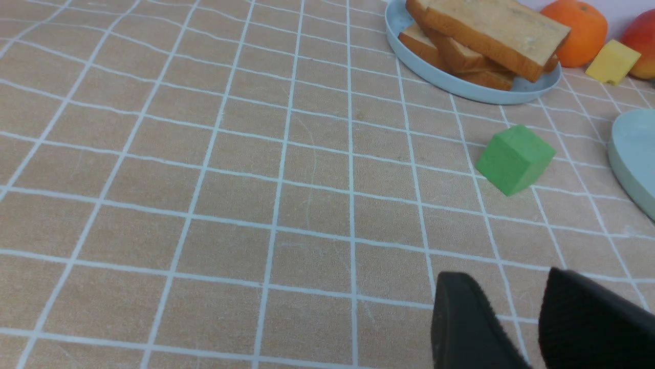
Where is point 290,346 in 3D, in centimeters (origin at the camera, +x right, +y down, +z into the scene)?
(-2.0, 7.6, 22.5)

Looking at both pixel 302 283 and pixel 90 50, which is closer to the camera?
pixel 302 283

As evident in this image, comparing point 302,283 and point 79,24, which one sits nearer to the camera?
point 302,283

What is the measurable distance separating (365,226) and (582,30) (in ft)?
1.21

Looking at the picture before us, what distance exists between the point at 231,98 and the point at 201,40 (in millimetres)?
85

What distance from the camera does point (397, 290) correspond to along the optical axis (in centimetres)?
26.2

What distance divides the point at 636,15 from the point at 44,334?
640mm

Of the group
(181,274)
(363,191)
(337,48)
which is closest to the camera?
(181,274)

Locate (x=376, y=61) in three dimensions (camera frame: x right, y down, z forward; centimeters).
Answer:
(4.3, -12.2, 43.8)

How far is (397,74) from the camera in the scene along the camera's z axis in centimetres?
43.0

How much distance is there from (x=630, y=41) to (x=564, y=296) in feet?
1.76

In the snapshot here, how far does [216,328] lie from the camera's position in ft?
0.73

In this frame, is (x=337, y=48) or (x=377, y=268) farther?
(x=337, y=48)

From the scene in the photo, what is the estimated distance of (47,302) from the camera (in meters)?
0.21

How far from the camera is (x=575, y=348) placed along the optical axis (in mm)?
100

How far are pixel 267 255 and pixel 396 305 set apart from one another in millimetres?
76

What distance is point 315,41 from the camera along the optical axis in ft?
1.45

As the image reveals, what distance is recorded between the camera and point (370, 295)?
25.5 centimetres

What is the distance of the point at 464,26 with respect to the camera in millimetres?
405

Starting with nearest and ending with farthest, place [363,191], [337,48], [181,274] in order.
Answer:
[181,274]
[363,191]
[337,48]

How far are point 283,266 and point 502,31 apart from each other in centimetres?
29.3

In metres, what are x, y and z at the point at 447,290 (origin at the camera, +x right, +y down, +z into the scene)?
(0.026, 0.022, 0.104)

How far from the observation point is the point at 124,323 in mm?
216
